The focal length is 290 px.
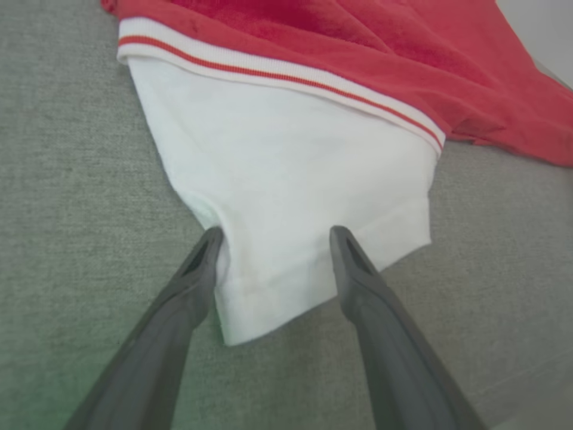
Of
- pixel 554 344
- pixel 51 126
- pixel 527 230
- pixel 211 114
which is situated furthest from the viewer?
pixel 527 230

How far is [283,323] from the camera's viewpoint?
0.105 m

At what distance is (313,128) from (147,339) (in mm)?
114

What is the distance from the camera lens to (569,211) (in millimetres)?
212

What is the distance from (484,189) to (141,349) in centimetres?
20.2

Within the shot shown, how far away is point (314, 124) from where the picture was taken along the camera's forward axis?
0.469 ft

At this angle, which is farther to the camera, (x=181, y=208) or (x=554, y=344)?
(x=554, y=344)

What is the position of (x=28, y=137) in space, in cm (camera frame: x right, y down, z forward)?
(-9.2, -2.8, 9.7)

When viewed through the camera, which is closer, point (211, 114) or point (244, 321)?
point (244, 321)

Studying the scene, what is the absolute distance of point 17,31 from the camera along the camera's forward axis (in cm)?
11.6

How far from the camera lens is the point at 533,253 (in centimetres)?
17.1

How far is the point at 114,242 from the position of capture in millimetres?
94

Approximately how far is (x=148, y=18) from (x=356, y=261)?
137mm

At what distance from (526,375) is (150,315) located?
6.61 inches

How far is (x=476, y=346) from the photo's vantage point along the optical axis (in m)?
0.128

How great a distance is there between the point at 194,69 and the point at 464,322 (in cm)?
16.7

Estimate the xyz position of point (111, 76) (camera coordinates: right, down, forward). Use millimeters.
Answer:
(-75, -60, 122)

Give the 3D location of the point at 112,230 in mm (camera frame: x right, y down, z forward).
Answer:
(-59, 5, 95)

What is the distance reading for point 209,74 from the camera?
0.133m

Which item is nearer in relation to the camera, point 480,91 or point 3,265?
point 3,265

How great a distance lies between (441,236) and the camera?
15.0 centimetres

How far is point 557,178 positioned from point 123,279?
0.302m

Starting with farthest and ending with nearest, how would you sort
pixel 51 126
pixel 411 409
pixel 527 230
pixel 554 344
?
pixel 527 230, pixel 554 344, pixel 51 126, pixel 411 409
